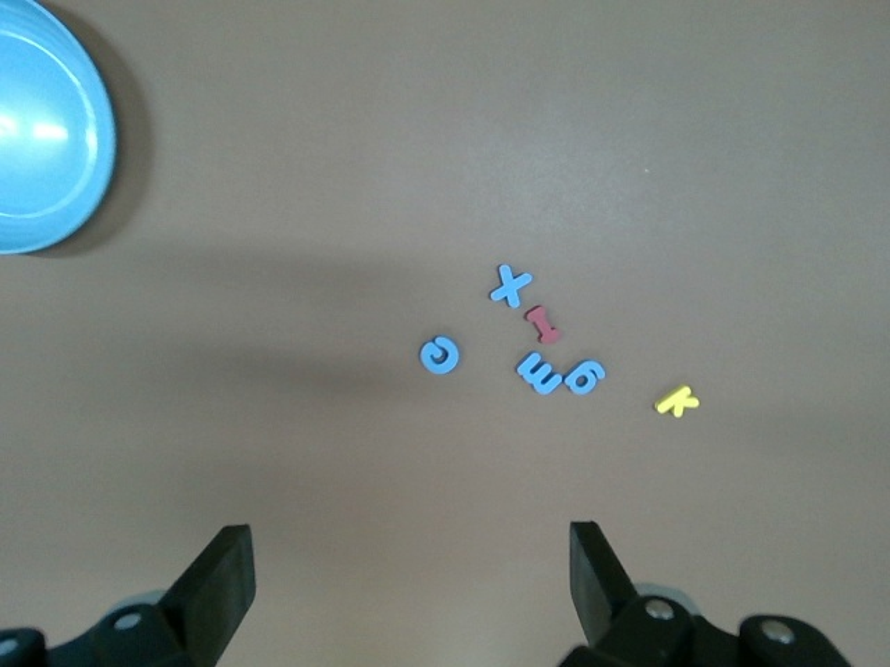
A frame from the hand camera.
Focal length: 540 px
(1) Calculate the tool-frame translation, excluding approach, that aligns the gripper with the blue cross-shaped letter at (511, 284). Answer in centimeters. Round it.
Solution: 7 cm right, 7 cm up
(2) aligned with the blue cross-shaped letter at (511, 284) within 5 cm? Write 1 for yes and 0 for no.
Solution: 0
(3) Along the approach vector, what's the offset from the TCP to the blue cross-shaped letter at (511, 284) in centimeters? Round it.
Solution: roughly 30 cm
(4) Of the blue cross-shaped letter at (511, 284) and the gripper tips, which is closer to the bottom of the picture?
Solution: the gripper tips
